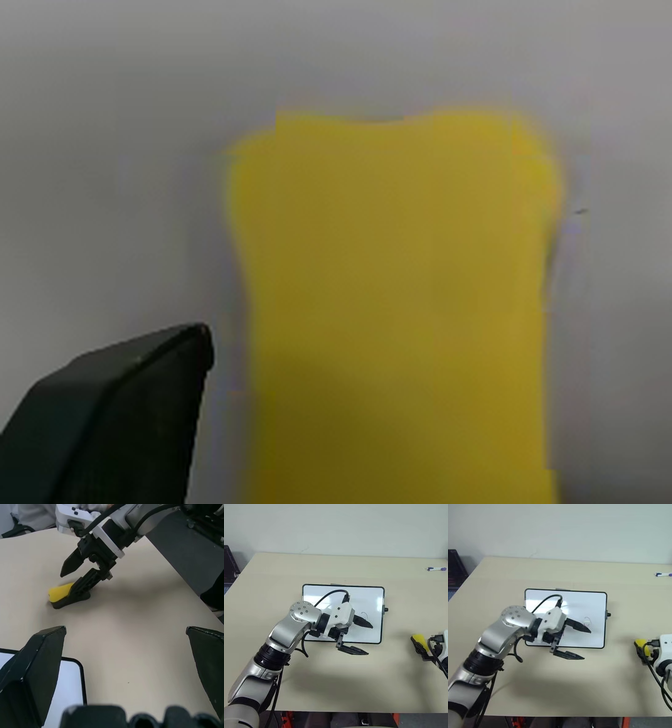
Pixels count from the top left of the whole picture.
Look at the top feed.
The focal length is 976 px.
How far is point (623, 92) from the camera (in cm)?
13.3
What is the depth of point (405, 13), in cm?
13.8
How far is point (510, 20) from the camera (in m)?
0.14
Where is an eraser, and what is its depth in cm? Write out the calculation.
Pixel: (400, 424)
Edges: (250, 436), (546, 432)
Size in the image = √((546 − 250)² + (436 − 432)²) = 296 px
Physical size ≈ 3.0 cm
Depth = focal length × physical size ÷ size in the image = 976 × 3.0 ÷ 296 = 9.9 cm
